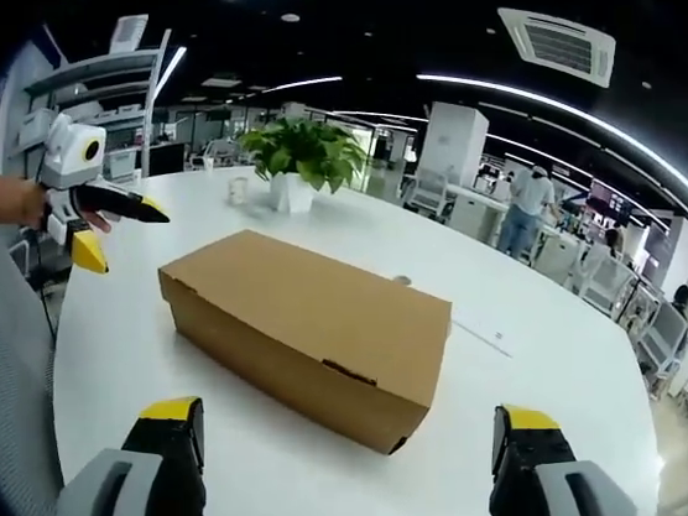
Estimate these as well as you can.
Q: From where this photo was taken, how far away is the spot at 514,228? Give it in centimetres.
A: 227.3
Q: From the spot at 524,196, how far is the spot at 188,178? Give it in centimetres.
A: 275.2
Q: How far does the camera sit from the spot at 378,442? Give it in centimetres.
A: 18.2
